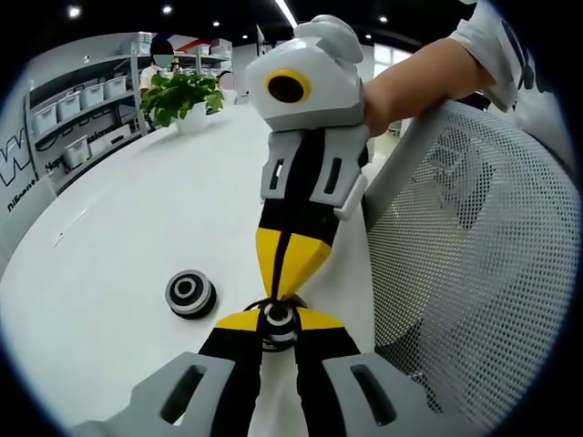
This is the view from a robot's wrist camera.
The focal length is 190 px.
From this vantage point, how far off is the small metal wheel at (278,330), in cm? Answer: Approx. 11.5cm
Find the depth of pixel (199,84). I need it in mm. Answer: Approx. 550mm
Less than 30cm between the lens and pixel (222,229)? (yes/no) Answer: Yes
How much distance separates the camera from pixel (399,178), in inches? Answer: Approx. 8.6in
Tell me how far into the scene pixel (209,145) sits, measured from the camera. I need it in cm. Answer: Approx. 48.6cm
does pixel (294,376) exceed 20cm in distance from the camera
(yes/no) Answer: No
